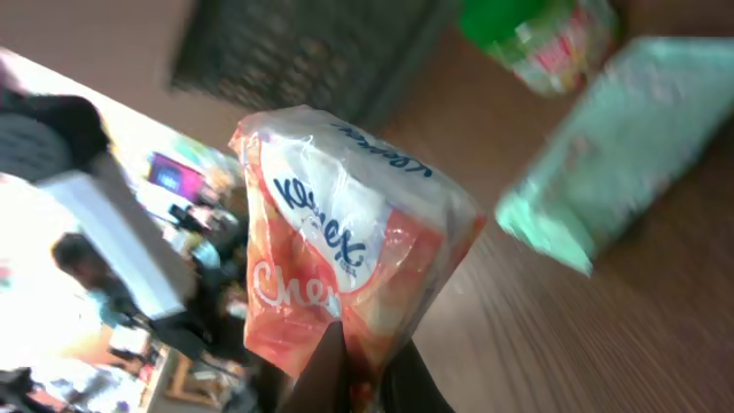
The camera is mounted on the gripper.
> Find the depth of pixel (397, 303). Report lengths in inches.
About 3 in
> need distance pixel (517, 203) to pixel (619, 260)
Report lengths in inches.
About 2 in
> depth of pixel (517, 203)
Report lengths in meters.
About 0.20 m
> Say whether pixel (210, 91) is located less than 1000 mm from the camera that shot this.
Yes
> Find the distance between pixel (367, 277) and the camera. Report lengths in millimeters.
About 81 mm
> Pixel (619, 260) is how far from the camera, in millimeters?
About 183 mm
